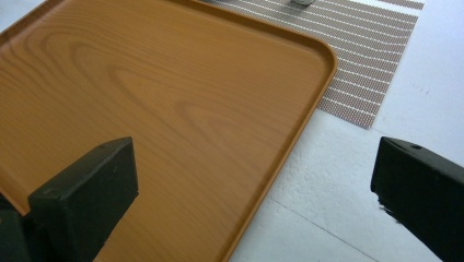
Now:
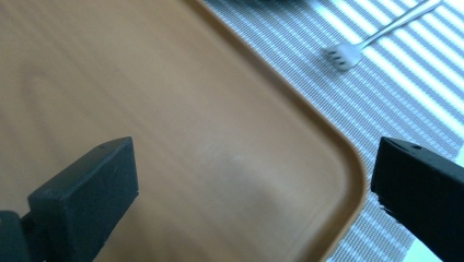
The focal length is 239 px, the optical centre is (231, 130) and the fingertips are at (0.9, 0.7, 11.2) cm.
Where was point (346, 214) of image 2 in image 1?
[324, 81]
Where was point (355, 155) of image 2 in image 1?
[326, 47]
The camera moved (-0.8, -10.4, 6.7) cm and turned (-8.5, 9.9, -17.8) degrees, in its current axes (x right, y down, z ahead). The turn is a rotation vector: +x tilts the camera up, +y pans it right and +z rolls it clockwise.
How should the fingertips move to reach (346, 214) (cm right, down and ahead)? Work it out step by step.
Same point in image 1: (324, 81)
Lens distortion: small
Without the rotation = (324, 81) rotated by (8.5, -9.9, 17.8) degrees = (297, 71)
Parallax in y = 71 - 214 = -143 px
Pixels from centre = 71 - 130 = -59 px
Depth = (focal length * move down - pixels from centre * move ahead) / parallax = (239 * (-10.4) - (-59) * 6.7) / (-143) = (-2485.6 - (-395.3)) / (-143) = -2090.3 / (-143) = 14.6 cm
Right of the camera = (x - centre x) * depth / focal length = (346 - 231) * 14.6 / 239 = 7.0 cm
Down from the camera = (y - centre y) * depth / focal length = (214 - 130) * 14.6 / 239 = 5.1 cm
Offset = (right, down, depth) - fingertips = (7.0, 5.1, 14.6) - (0.9, 0.7, 11.2) = (6.1, 4.4, 3.4) cm
If I closed now, would that point be between the fingertips? no
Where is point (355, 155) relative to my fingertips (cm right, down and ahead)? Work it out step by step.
Same point in image 1: (326, 47)
Lens distortion: small
Without the rotation = (326, 47) rotated by (8.5, -9.9, 17.8) degrees = (311, 39)
Parallax in y = 39 - 155 = -116 px
Pixels from centre = 39 - 130 = -91 px
Depth = (focal length * move down - pixels from centre * move ahead) / parallax = (239 * (-10.4) - (-91) * 6.7) / (-116) = (-2485.6 - (-609.7)) / (-116) = -1875.9 / (-116) = 16.2 cm
Right of the camera = (x - centre x) * depth / focal length = (355 - 231) * 16.2 / 239 = 8.4 cm
Down from the camera = (y - centre y) * depth / focal length = (155 - 130) * 16.2 / 239 = 1.7 cm
Offset = (right, down, depth) - fingertips = (8.4, 1.7, 16.2) - (0.9, 0.7, 11.2) = (7.5, 1.0, 5.0) cm
If I closed now, would that point be between the fingertips? no
